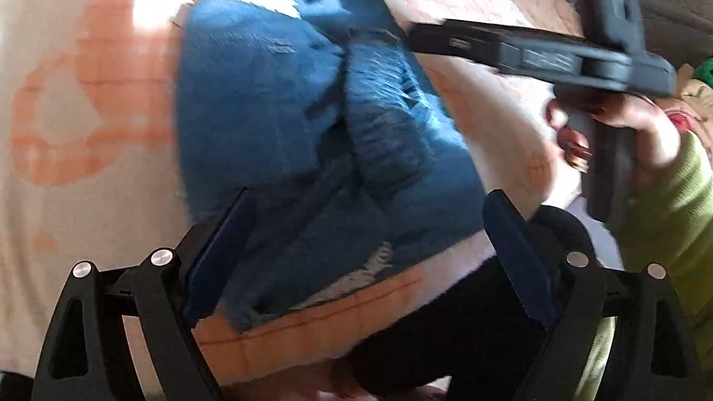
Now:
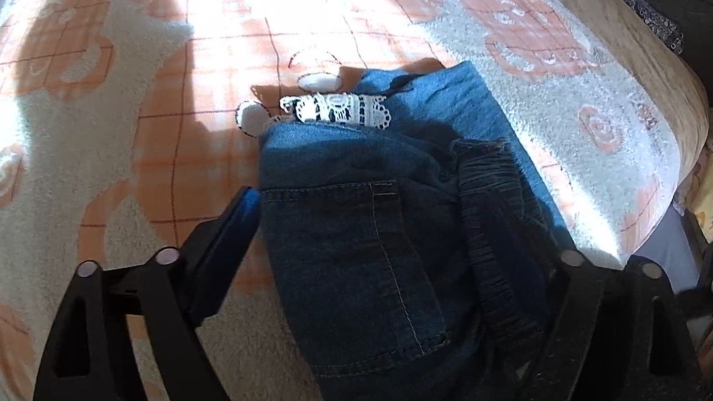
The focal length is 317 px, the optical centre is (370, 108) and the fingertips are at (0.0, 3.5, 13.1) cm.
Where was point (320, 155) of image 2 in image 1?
[233, 18]
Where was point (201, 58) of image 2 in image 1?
out of view
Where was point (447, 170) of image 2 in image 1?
[339, 48]
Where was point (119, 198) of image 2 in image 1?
[58, 66]
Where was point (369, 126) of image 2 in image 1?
[281, 13]
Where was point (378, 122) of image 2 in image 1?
[289, 12]
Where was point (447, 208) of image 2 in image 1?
[332, 69]
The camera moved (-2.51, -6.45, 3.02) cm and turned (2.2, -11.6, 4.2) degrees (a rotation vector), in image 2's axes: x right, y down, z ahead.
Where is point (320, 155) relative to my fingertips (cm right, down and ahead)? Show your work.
In image 1: (233, 18)
Lens distortion: too large to triangulate
Depth ≈ 15.9 cm
Right of the camera = (x − centre x) × depth / focal length = (320 − 370) × 15.9 / 317 = -2.5 cm
Down from the camera = (y − centre y) × depth / focal length = (155 − 108) × 15.9 / 317 = 2.4 cm
From the fingertips = (right, down, depth) − fingertips = (-2.5, 2.4, 15.9) − (0.0, 3.5, 13.1) = (-2.5, -1.1, 2.8) cm
Would the fingertips close on that exact spot? no
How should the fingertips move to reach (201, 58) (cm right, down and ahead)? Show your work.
In image 1: out of view, so can't triangulate
Depth ≈ 23.3 cm
Right of the camera ≈ -14.0 cm
Down from the camera ≈ -4.1 cm
From the fingertips = (right, down, depth) − fingertips = (-14.0, -4.1, 23.3) − (0.0, 3.5, 13.1) = (-14.0, -7.6, 10.2) cm
Would the fingertips close on that exact spot? no
